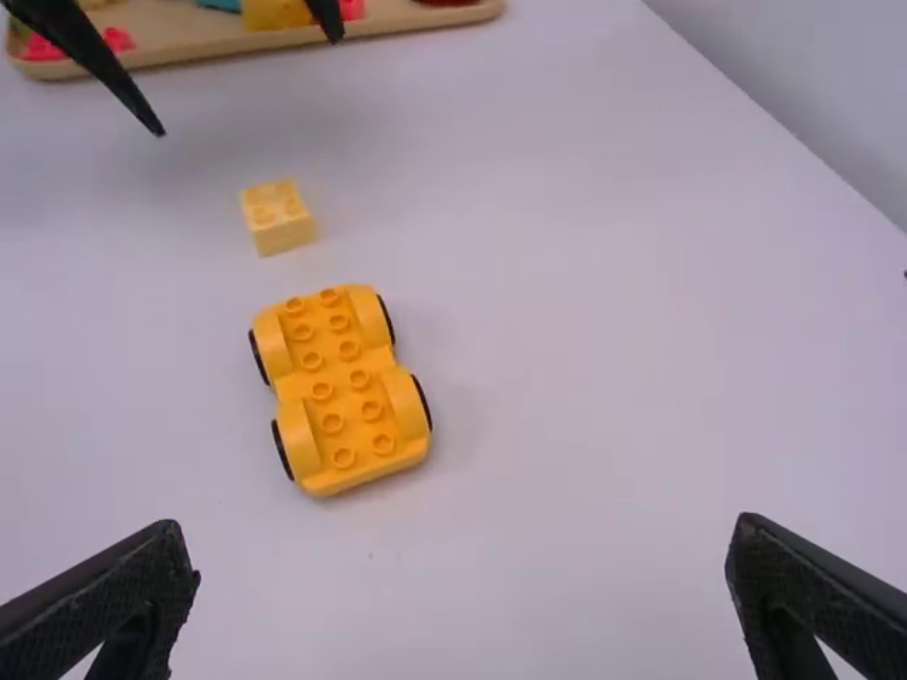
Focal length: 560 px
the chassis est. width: 5.4 cm
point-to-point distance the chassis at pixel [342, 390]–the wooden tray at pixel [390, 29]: 33.5 cm
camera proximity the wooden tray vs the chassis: the chassis
